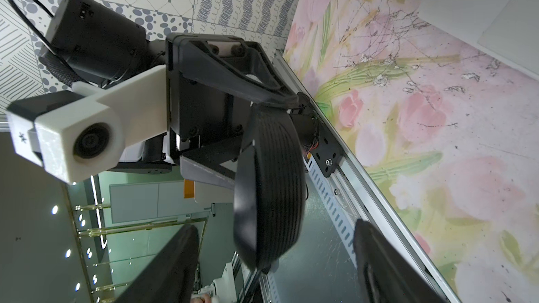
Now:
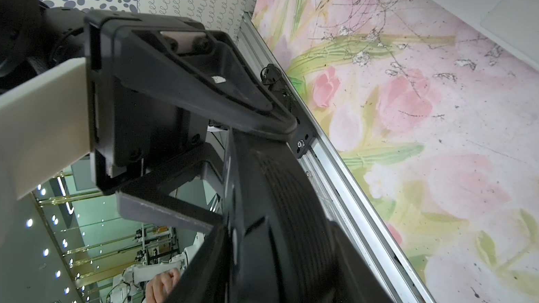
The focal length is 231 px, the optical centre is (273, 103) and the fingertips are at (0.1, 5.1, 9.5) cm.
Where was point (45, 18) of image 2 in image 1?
[148, 46]
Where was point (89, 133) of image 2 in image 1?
[166, 116]
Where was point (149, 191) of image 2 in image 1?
[200, 157]
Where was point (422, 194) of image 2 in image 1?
[445, 200]
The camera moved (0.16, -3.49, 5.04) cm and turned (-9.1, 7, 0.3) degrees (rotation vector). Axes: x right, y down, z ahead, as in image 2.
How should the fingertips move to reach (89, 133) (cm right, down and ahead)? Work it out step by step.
Same point in image 1: (166, 116)
Lens distortion: small
Without the rotation = (166, 116) rotated by (9.1, -7, -0.3) degrees = (129, 79)
Disparity in y = 79 − 133 = -54 px
Pixels from centre = 79 − 103 = -24 px
Depth = (focal length × move down − pixels from centre × move ahead) ÷ disparity = (231 × (-3.49) − (-24) × 5.04) ÷ (-54) = (-806.19 − (-120.96)) ÷ (-54) = -685.23 ÷ (-54) = 12.7 cm
Right of the camera = (x − centre x) × depth ÷ focal length = (89 − 273) × 12.7 ÷ 231 = -10.1 cm
Down from the camera = (y − centre y) × depth ÷ focal length = (133 − 103) × 12.7 ÷ 231 = 1.6 cm
From the fingertips = (right, down, depth) − fingertips = (-10.1, 1.6, 12.7) − (0.1, 5.1, 9.5) = (-10.2, -3.5, 3.2) cm
If I closed now, would that point be between the fingertips? no
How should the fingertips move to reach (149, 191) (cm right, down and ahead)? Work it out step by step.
Same point in image 1: (200, 157)
Lens distortion: small
Without the rotation = (200, 157) rotated by (9.1, -7, -0.3) degrees = (170, 121)
Disparity in y = 121 − 191 = -70 px
Pixels from centre = 121 − 103 = 18 px
Depth = (focal length × move down − pixels from centre × move ahead) ÷ disparity = (231 × (-3.49) − 18 × 5.04) ÷ (-70) = (-806.19 − 90.72) ÷ (-70) = -896.91 ÷ (-70) = 12.8 cm
Right of the camera ≈ -6.9 cm
Down from the camera ≈ 4.6 cm
From the fingertips = (right, down, depth) − fingertips = (-6.9, 4.6, 12.8) − (0.1, 5.1, 9.5) = (-7.0, -0.5, 3.3) cm
If I closed now, would that point be between the fingertips? no
